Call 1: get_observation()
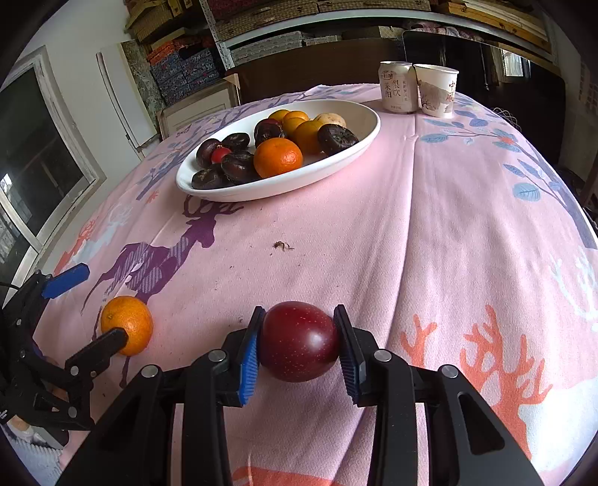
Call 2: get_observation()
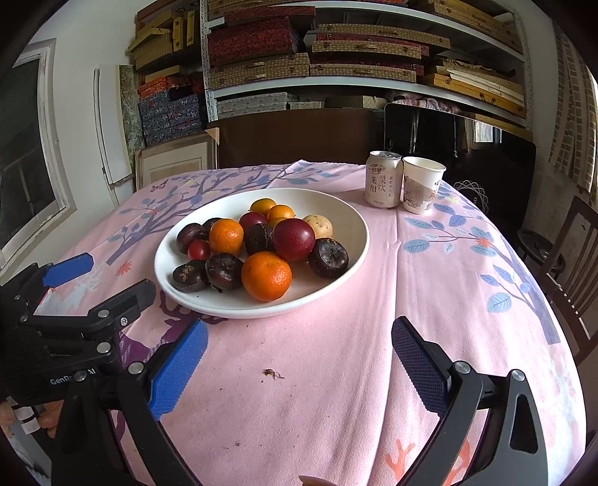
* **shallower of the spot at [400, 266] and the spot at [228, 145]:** the spot at [400, 266]
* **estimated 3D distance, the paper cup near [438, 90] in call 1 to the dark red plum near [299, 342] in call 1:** 37.2 cm
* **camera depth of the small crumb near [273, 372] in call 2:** 16.1 cm
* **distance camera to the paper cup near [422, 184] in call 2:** 30.7 cm
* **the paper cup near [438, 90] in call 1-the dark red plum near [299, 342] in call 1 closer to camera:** the dark red plum
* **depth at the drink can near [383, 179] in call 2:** 33.7 cm
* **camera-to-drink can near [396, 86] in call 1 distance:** 26.4 cm
